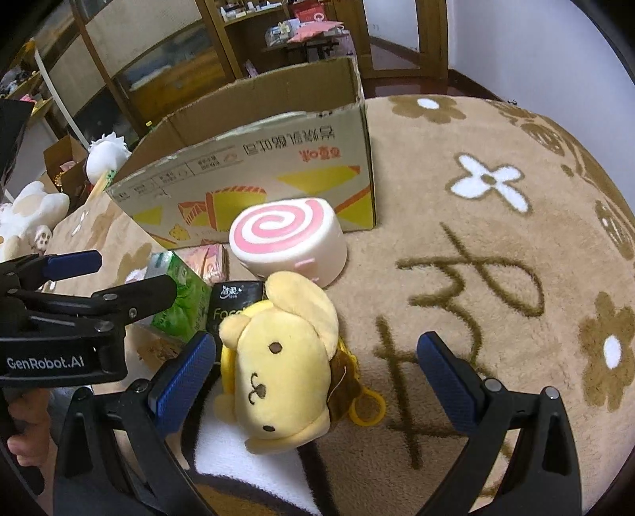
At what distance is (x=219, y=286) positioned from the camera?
18.1 centimetres

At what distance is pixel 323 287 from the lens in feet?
0.592

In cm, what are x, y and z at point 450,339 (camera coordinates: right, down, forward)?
(9.0, 5.1, 14.2)

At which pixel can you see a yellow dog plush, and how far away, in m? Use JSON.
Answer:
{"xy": [277, 357], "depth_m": 0.113}

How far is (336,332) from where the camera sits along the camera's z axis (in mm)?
131

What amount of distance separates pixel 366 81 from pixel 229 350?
77.53 inches

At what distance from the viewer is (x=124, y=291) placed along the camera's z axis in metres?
0.085

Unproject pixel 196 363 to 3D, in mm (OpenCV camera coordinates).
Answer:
(-50, 41, 86)

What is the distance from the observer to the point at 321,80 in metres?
0.202

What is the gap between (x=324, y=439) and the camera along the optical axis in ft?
0.426

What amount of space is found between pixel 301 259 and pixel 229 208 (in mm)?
84

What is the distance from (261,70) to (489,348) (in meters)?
1.569

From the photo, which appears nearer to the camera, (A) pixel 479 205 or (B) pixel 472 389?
(B) pixel 472 389

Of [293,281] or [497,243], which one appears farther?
[497,243]

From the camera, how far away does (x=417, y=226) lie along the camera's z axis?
0.192 m

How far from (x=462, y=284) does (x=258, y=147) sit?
16.7cm

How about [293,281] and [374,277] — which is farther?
[374,277]

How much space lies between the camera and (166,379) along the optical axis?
0.067m

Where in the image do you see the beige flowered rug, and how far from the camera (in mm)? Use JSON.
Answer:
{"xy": [495, 246], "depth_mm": 160}
